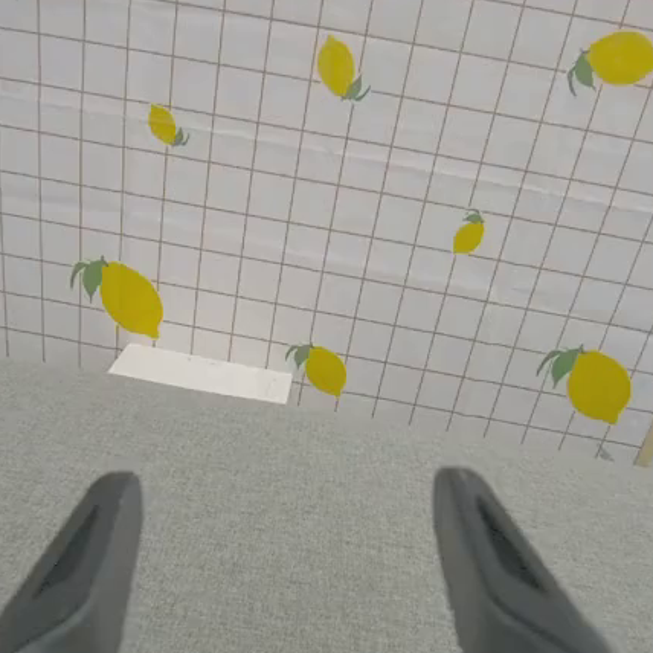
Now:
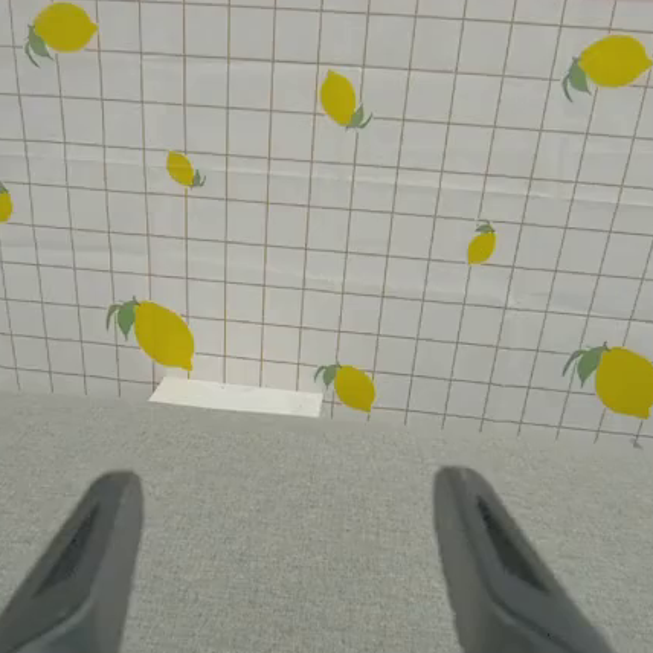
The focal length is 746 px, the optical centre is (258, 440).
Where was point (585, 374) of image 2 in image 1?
[558, 375]
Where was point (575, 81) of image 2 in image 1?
[581, 75]
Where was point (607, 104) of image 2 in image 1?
[611, 102]
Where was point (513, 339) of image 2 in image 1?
[491, 334]
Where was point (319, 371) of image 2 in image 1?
[291, 350]
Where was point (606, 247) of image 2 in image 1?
[592, 249]
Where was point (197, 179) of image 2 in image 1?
[179, 137]
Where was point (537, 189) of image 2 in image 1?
[531, 183]
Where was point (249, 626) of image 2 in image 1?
[244, 649]
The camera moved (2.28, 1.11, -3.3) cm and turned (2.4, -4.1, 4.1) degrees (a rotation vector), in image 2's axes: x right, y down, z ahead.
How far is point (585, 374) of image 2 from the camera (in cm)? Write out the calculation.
In image 1: (558, 375)
Lens distortion: small
Without the rotation = (558, 375) rotated by (-2.4, 4.1, -4.1) degrees = (616, 381)
Disparity in x = 616 - 585 = 31 px
Pixels from centre = 616 - 258 = 358 px
Depth = (focal length * move right - pixels from centre * move ahead) / disparity = (746 * 2.28 - 358 * (-3.3)) / 31 = (1700.88 - (-1181.4)) / 31 = 2882.28 / 31 = 93.0 cm
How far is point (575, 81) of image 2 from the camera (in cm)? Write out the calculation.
In image 1: (581, 75)
Lens distortion: small
Without the rotation = (581, 75) rotated by (-2.4, 4.1, -4.1) degrees = (612, 78)
Disparity in x = 612 - 575 = 37 px
Pixels from centre = 612 - 258 = 354 px
Depth = (focal length * move right - pixels from centre * move ahead) / disparity = (746 * 2.28 - 354 * (-3.3)) / 37 = (1700.88 - (-1168.2)) / 37 = 2869.08 / 37 = 77.5 cm
